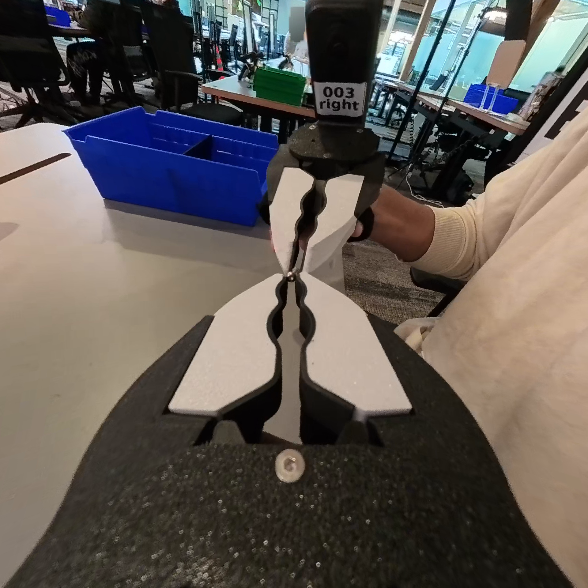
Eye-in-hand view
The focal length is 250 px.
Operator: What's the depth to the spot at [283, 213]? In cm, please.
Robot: Somewhere near 17.7 centimetres.
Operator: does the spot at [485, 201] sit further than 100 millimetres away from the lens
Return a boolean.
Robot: True
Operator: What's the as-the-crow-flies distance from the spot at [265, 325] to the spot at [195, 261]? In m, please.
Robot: Roughly 0.304 metres in a straight line.
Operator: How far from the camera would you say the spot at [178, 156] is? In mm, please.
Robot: About 357 millimetres from the camera.
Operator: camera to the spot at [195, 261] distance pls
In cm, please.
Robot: I'd say 35.7 centimetres.
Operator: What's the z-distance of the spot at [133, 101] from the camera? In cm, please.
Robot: Its depth is about 311.2 centimetres.
